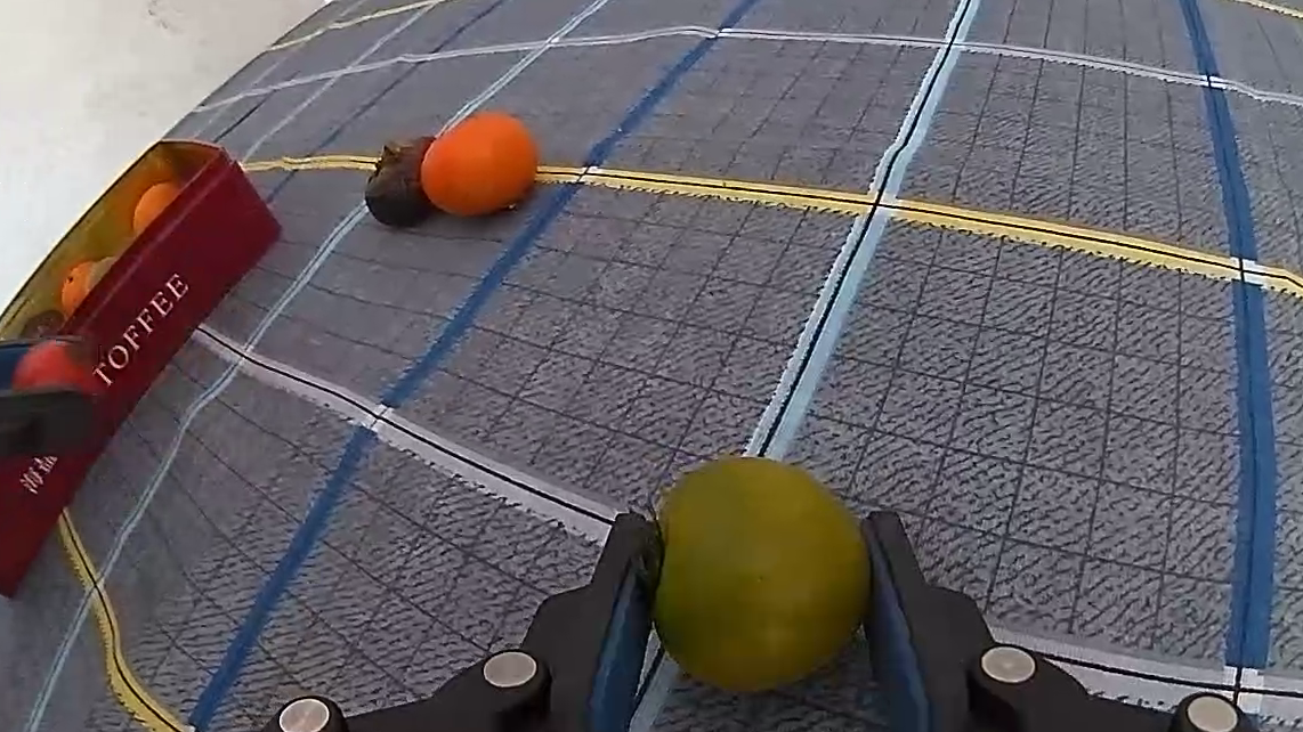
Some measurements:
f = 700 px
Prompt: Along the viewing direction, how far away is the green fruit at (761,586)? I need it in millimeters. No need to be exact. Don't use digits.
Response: ninety-five millimetres

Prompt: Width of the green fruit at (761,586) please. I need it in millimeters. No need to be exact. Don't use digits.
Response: thirty-one millimetres

